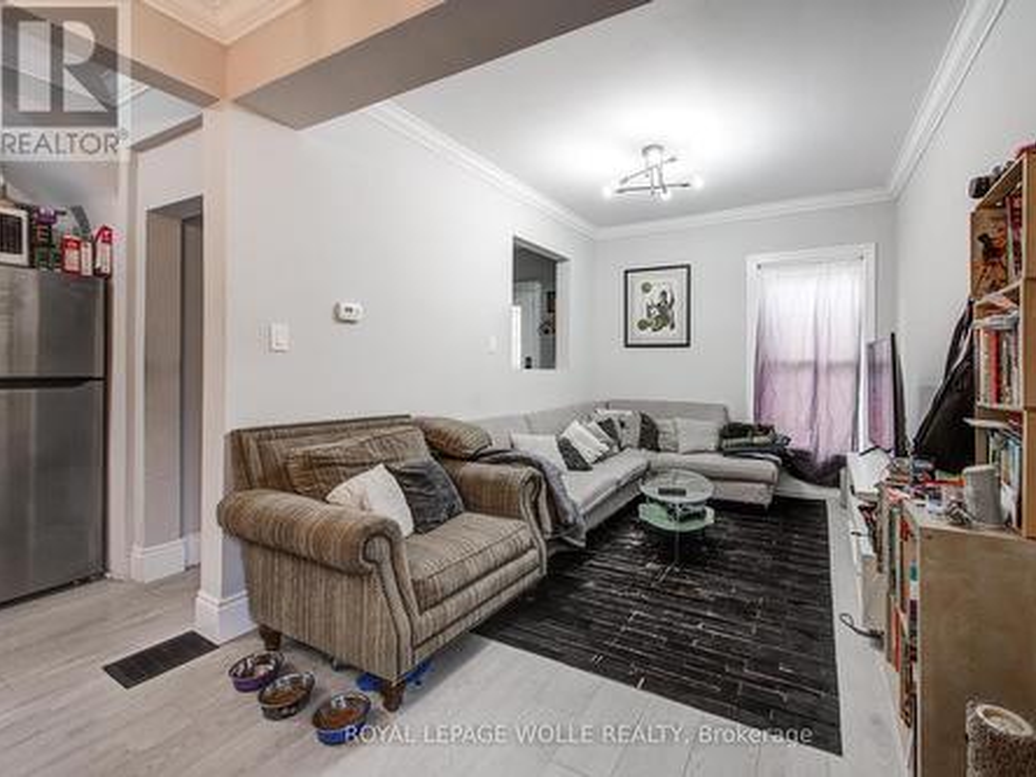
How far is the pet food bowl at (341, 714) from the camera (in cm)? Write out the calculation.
Edge pixels: (311, 717), (369, 717)
Real size ≈ 18.9 cm
Size in pixels = 369 - 311 = 58 px
Focal length ≈ 480 px
Distance from the camera = focal length × real size / size in pixels = 480 × 18.9 / 58 = 156.4 cm
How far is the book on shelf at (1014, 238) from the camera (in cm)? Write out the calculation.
Edge pixels: (1013, 192), (1015, 279)
Real size ≈ 25.4 cm
Size in pixels = √((1015 - 1013)² + (279 - 192)²) = 87 px
Distance from the camera = focal length × real size / size in pixels = 480 × 25.4 / 87 = 140.1 cm
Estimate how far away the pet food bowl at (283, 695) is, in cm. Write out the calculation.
Edge pixels: (259, 707), (315, 683)
Real size ≈ 20.9 cm
Size in pixels = √((315 - 259)² + (707 - 683)²) = 61 px
Distance from the camera = focal length × real size / size in pixels = 480 × 20.9 / 61 = 164.5 cm
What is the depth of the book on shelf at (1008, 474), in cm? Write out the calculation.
Edge pixels: (1009, 424), (1009, 527)
Real size ≈ 29.2 cm
Size in pixels = 527 - 424 = 103 px
Distance from the camera = focal length × real size / size in pixels = 480 × 29.2 / 103 = 136.1 cm
